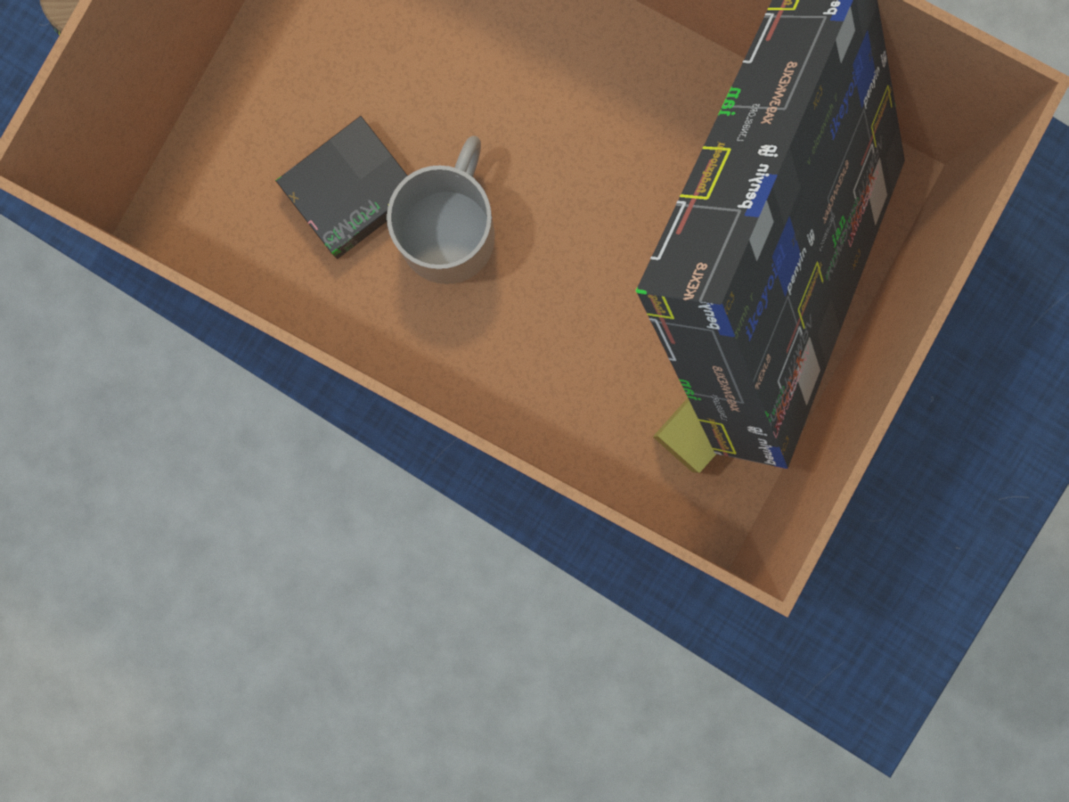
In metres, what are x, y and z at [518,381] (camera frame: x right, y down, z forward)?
(-0.013, -0.016, 0.984)

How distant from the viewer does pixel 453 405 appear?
0.984 meters

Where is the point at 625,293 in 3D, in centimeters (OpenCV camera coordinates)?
(7.6, -9.0, 98.8)

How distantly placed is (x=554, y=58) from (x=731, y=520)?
41.6 cm

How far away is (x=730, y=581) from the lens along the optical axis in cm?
76.0

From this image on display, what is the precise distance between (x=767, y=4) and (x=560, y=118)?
198 mm

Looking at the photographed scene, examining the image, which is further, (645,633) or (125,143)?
(645,633)

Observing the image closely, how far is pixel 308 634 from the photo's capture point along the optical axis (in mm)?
1822

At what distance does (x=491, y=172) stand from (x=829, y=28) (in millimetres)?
334

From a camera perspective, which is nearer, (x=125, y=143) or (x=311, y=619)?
(x=125, y=143)

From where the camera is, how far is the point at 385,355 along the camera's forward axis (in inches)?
38.81

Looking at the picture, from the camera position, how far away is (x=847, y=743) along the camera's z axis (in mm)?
972

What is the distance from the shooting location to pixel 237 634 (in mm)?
1822

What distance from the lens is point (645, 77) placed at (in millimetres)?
997

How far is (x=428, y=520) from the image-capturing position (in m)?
1.830

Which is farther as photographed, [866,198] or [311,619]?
[311,619]

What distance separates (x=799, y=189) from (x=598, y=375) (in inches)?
11.64

